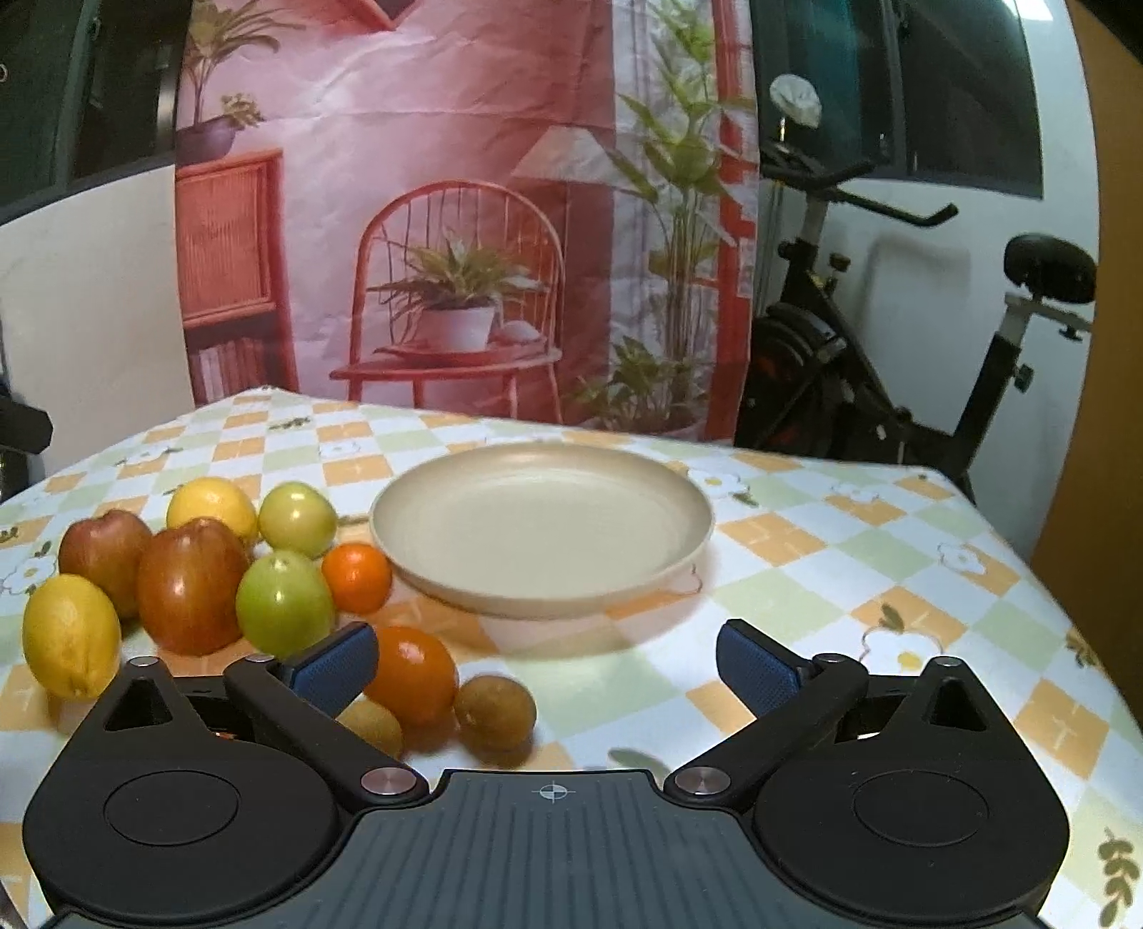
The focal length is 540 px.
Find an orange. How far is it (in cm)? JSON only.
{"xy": [358, 575], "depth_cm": 23.5}
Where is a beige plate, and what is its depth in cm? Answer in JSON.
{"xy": [526, 530], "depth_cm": 31.9}
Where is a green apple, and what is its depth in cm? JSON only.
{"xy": [283, 604], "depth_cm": 19.7}
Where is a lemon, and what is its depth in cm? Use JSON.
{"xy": [216, 498], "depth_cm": 25.4}
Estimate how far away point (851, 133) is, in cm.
119.8
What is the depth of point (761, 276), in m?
1.234
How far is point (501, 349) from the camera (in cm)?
101.4
